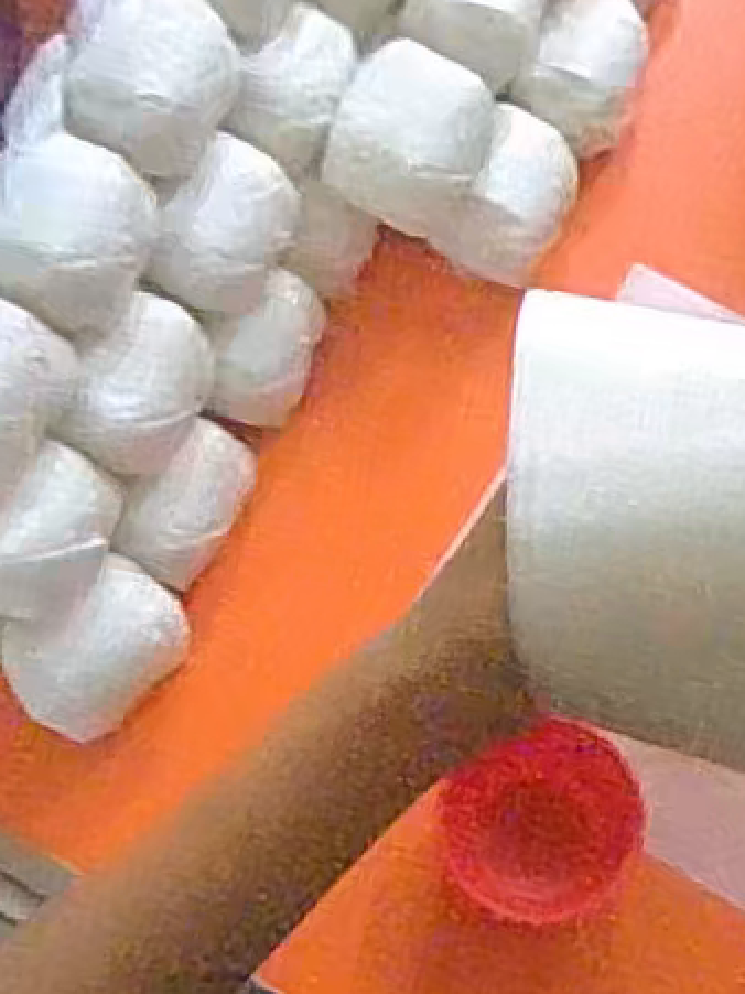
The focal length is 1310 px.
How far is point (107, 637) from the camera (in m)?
0.603
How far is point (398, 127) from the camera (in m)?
0.635
